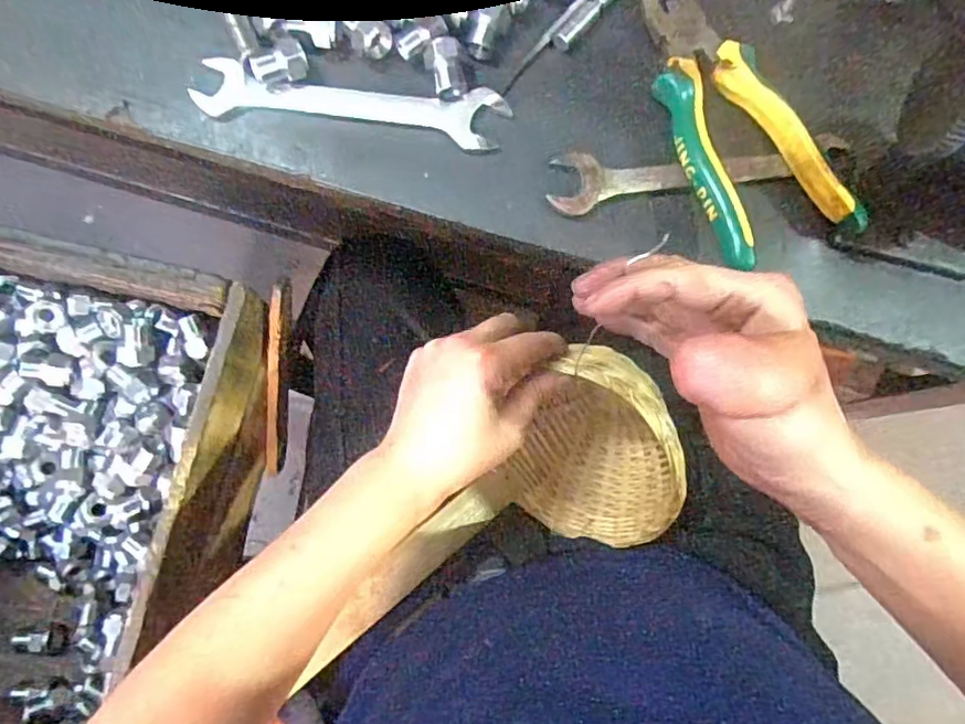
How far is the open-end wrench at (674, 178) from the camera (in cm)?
36.7
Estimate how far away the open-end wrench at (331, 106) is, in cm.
37.1
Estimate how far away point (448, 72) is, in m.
0.358
